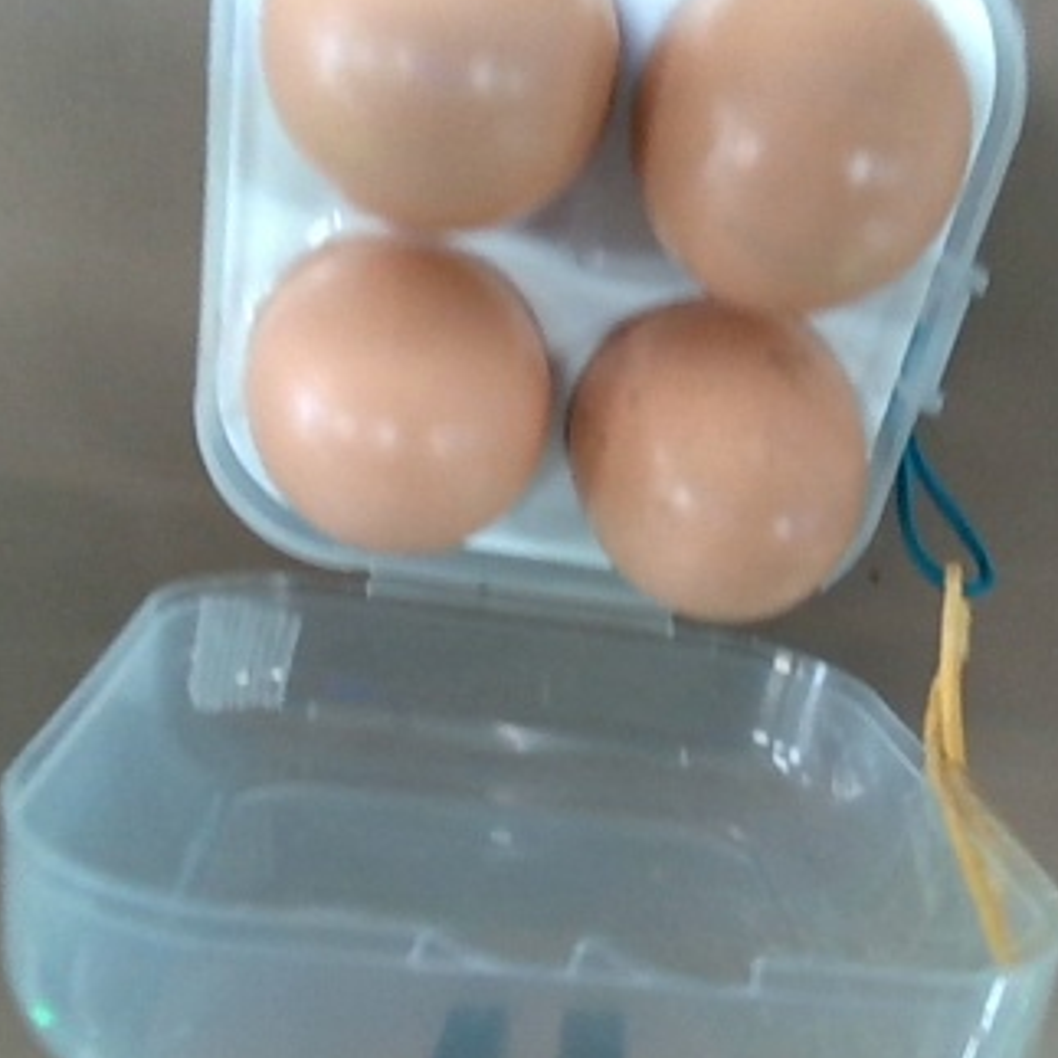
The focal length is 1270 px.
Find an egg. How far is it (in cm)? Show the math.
Location: (804, 119)
Endpoints: (637, 169), (967, 86)
Span in pixels = √((967 − 637)² + (169 − 86)²) = 340 px
Actual span ≈ 4.3 cm
Depth = focal length × actual span ÷ span in pixels = 1270 × 4.3 ÷ 340 = 16.1 cm
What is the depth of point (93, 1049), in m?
0.12
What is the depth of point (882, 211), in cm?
15.9
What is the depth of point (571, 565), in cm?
19.6
